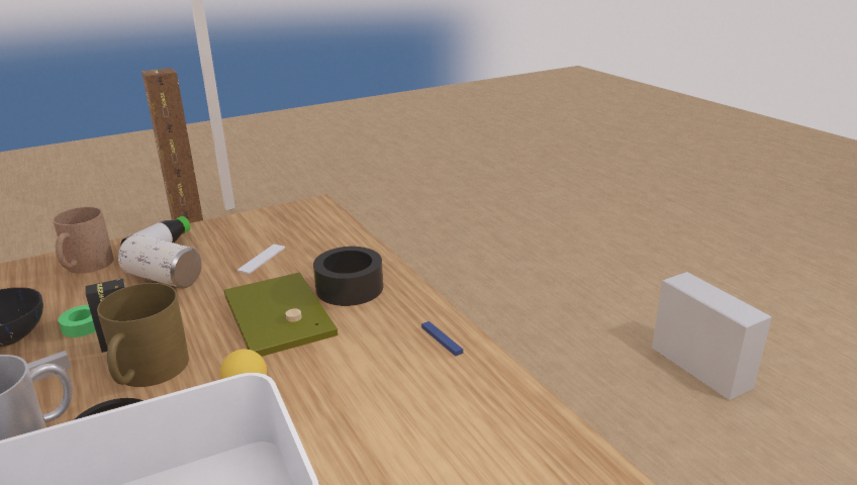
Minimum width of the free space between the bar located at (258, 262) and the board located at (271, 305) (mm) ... 53
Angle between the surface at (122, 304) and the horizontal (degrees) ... 90
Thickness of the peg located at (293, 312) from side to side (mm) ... 22
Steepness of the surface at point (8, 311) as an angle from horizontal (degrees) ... 50
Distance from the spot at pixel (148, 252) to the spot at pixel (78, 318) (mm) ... 141
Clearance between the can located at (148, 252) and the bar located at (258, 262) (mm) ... 57
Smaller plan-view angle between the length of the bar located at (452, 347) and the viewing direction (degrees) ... 33
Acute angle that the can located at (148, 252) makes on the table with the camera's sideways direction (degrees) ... 26
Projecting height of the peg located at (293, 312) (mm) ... 8
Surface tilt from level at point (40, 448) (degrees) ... 90
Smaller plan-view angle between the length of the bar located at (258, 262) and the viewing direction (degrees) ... 24
